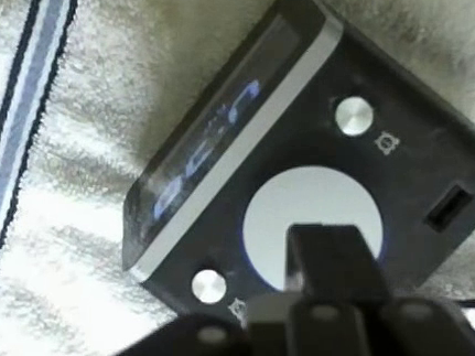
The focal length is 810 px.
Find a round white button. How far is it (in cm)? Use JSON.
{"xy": [312, 196], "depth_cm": 22.4}
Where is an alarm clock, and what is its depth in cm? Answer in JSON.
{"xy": [316, 138], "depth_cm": 22.3}
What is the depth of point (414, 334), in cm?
12.2
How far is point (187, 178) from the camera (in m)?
0.250
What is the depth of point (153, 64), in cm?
28.6
